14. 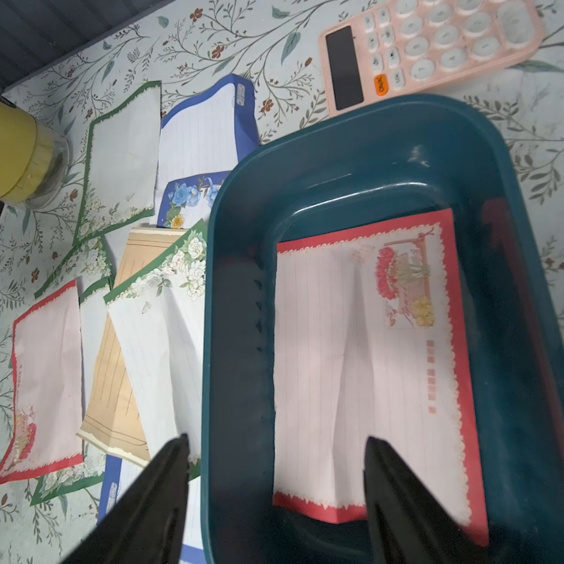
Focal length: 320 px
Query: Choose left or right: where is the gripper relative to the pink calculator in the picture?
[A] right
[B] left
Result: B
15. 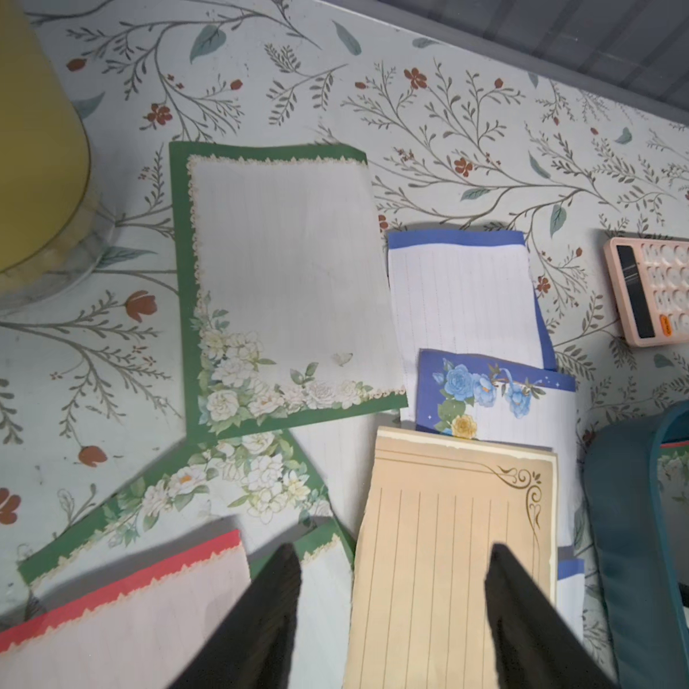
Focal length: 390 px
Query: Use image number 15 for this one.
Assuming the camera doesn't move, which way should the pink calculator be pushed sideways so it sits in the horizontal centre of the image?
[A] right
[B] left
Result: B
